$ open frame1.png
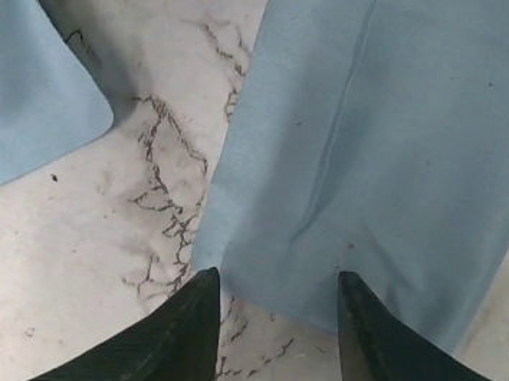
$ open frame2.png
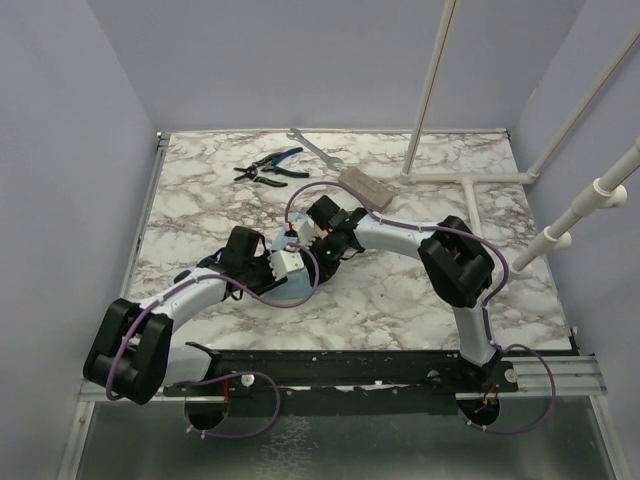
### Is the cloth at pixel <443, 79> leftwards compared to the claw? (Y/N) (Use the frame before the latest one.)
N

